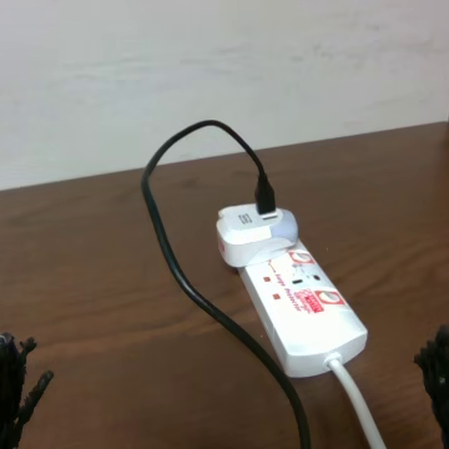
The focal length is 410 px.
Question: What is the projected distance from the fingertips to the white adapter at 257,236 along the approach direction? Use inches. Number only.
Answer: 9.2

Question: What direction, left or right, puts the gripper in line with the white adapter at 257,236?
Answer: right

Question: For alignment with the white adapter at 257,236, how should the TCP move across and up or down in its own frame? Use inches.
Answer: 1.3 right, then 3.2 down

